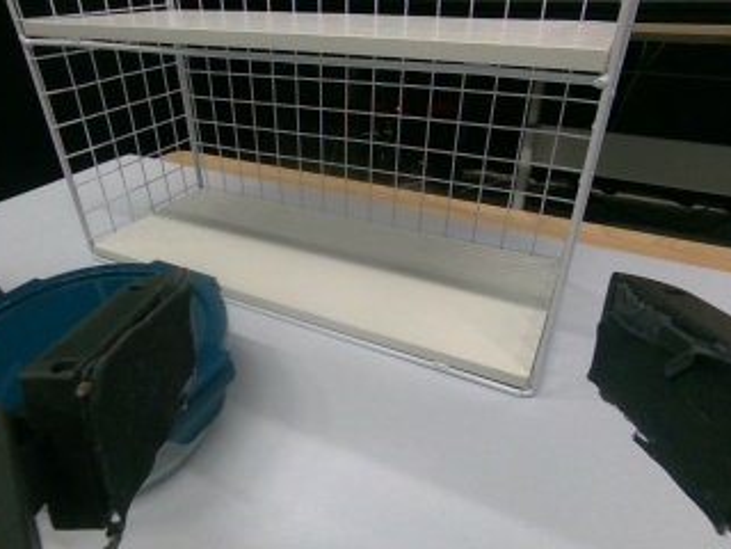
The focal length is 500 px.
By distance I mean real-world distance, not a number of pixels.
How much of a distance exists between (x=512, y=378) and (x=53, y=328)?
0.922 ft

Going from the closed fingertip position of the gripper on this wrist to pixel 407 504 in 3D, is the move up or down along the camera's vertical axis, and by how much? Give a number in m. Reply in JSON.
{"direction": "down", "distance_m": 0.109}

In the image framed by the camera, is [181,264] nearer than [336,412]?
No

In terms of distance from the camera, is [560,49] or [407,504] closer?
[560,49]

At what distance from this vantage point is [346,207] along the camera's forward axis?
0.527 meters

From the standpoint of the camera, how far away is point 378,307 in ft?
1.205

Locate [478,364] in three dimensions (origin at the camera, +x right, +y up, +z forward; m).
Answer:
(0.071, -0.057, 0.317)

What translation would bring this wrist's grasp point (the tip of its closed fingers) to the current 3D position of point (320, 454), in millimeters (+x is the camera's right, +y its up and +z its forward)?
(-29, -93, 161)

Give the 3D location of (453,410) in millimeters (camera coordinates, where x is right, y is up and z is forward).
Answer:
(53, -82, 303)

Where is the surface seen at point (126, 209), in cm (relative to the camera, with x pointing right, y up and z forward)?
(-26.6, 7.3, 54.1)

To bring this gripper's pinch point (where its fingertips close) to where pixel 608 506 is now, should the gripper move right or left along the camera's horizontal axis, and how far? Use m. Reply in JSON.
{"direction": "right", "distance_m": 0.117}

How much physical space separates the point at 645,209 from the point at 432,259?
6.101 feet

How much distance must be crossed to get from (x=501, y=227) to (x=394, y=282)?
16.8cm

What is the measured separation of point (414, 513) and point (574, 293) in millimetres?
243

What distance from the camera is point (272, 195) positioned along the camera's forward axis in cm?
55.5

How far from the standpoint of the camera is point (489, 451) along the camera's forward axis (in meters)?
0.277

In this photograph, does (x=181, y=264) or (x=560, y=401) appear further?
(x=181, y=264)

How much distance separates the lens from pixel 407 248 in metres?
0.443

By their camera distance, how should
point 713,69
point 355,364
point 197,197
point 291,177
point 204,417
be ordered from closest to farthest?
point 204,417, point 355,364, point 197,197, point 291,177, point 713,69

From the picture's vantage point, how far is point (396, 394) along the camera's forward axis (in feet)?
1.026

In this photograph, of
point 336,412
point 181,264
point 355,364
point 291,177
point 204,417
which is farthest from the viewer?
point 291,177

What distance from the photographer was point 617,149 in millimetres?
1430

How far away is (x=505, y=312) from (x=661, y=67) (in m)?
1.541

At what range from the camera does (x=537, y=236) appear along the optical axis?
47.8 centimetres

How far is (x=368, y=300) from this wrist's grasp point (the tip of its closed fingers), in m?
0.263

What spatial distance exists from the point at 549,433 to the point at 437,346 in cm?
8.4

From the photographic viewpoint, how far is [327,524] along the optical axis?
0.239m
